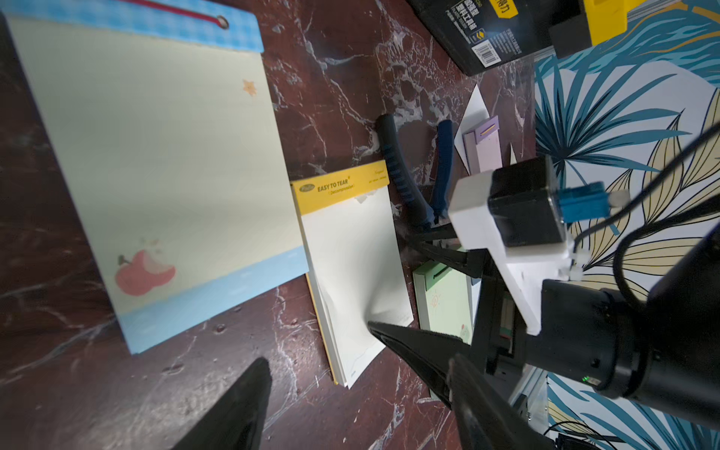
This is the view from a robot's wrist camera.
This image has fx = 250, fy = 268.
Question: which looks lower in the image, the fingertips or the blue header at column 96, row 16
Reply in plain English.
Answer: The fingertips are lower in the image.

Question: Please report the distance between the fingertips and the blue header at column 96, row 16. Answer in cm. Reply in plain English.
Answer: The blue header at column 96, row 16 is 16.3 centimetres away.

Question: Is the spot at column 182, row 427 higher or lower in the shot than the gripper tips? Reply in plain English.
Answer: In the shot, the spot at column 182, row 427 appears lower than the gripper tips.

